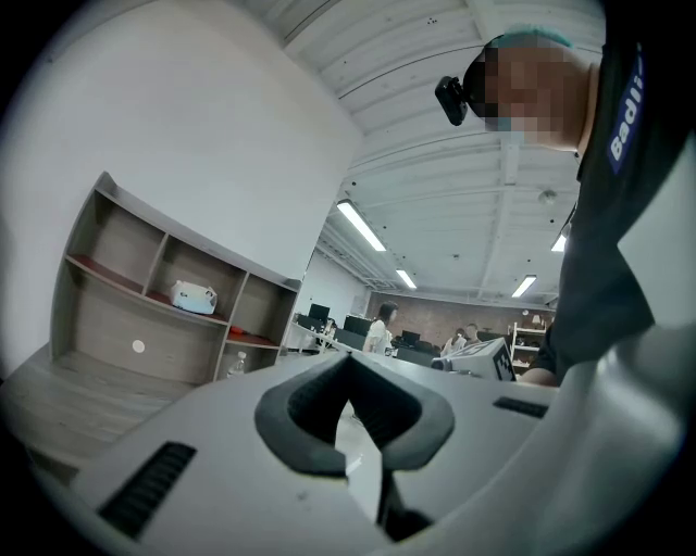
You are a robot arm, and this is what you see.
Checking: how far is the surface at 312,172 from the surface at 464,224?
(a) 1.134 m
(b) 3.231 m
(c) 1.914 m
(c)
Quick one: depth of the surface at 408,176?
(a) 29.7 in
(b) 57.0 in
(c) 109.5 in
(b)
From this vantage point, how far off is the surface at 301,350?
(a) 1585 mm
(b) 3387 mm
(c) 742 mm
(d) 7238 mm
(b)
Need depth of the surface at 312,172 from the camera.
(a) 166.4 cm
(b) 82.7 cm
(b)
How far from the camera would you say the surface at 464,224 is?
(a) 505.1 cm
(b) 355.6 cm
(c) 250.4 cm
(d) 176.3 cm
(d)
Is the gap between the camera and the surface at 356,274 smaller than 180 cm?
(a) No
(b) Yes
(a)
